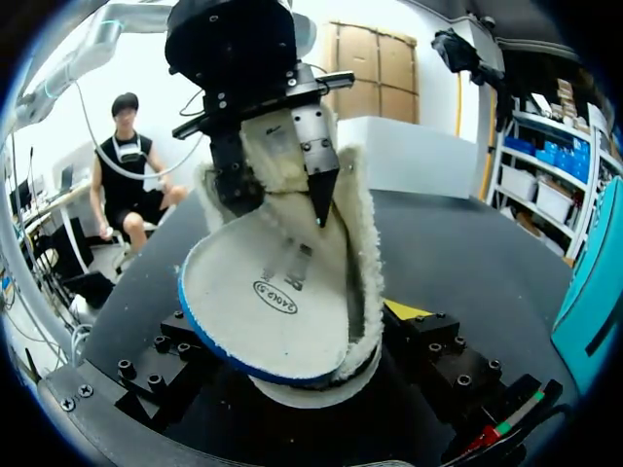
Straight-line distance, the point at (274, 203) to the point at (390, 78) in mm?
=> That's roughly 1719 millimetres.
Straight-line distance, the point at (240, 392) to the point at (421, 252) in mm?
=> That's roughly 204 millimetres.
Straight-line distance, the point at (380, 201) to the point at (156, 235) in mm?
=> That's roughly 340 millimetres.
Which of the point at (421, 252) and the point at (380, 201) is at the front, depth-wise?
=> I'd say the point at (421, 252).
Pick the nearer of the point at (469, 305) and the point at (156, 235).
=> the point at (469, 305)
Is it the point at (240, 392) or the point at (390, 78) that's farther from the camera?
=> My answer is the point at (390, 78).
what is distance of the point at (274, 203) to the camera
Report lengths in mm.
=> Estimated at 139 millimetres.
